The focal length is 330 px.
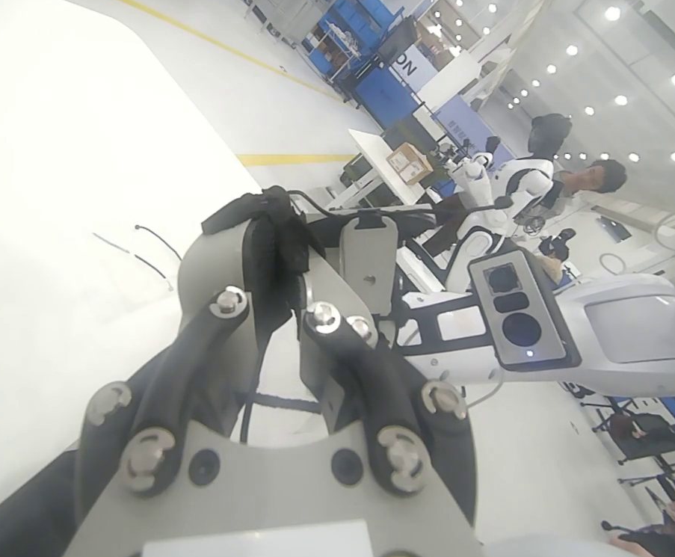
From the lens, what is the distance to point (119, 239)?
319 mm

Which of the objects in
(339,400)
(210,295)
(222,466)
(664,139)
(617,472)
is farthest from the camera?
(664,139)

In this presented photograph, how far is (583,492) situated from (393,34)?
19.431 feet

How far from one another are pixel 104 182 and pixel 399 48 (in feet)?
20.07

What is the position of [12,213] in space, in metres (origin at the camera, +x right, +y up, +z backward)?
(-0.288, 0.057, -0.246)

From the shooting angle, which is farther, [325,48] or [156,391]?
[325,48]

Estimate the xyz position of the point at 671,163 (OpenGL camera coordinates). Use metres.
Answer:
(5.023, 1.869, -5.816)

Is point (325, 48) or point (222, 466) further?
point (325, 48)

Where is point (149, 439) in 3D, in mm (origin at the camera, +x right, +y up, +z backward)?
(-36, -30, -63)

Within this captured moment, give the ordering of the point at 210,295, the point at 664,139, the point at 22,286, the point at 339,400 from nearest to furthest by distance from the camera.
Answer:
the point at 339,400
the point at 210,295
the point at 22,286
the point at 664,139

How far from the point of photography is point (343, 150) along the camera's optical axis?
150.05 inches

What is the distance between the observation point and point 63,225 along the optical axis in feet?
0.91

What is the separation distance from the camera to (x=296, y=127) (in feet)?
10.11

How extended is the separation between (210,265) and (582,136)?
26.362 ft

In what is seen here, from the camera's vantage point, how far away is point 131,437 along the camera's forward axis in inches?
2.52

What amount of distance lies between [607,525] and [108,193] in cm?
432.2

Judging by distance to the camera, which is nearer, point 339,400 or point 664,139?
point 339,400

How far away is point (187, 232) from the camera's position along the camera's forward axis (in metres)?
0.40

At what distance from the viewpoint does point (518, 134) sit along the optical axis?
6.05 meters

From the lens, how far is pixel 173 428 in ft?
0.21

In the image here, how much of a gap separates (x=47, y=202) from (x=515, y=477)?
9.710 ft

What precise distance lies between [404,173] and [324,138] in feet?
5.77

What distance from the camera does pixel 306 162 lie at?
2.81m
